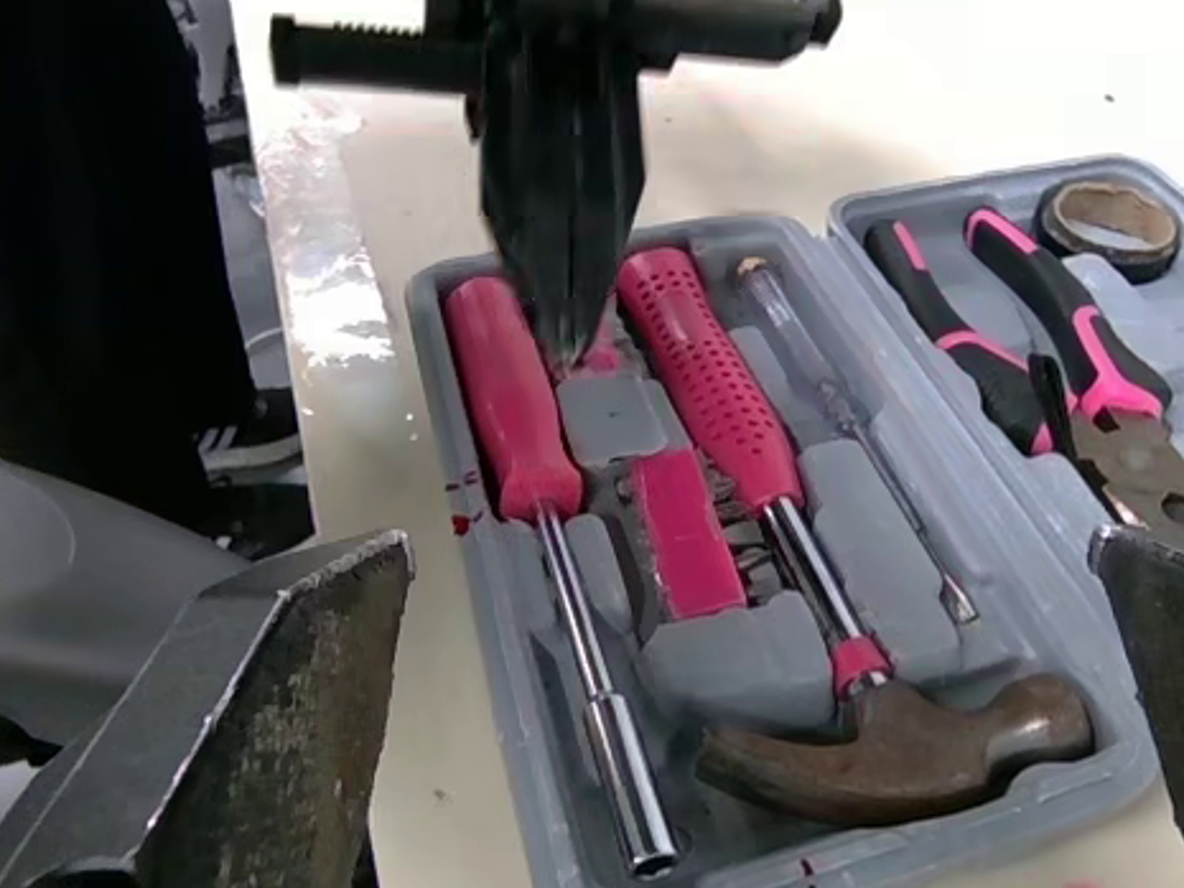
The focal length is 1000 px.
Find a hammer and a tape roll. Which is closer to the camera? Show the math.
Hammer: at (915, 754), depth ≈ 18.4 cm
Tape roll: at (1103, 215), depth ≈ 31.7 cm
Compare the depths: 18.4 < 31.7
Closer: hammer
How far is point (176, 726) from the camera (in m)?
0.062
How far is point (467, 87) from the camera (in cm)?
22.0
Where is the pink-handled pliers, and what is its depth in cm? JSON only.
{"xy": [1119, 377], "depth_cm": 25.3}
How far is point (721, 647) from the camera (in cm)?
20.3
